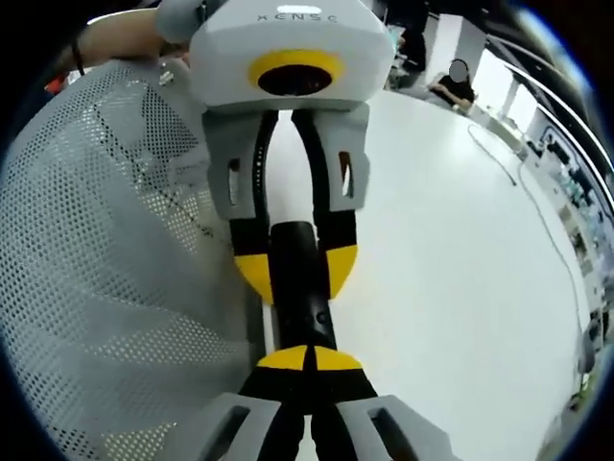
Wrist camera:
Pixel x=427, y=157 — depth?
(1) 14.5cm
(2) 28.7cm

(2) 28.7cm

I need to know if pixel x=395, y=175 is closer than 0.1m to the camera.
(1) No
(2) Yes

(1) No

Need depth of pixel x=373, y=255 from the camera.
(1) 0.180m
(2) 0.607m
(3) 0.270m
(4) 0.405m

(1) 0.180m

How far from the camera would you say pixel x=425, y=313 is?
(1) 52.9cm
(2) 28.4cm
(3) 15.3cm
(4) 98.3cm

(3) 15.3cm

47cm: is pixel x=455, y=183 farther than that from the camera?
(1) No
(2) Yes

(1) No

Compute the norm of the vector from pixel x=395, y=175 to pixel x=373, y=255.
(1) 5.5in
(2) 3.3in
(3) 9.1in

(1) 5.5in

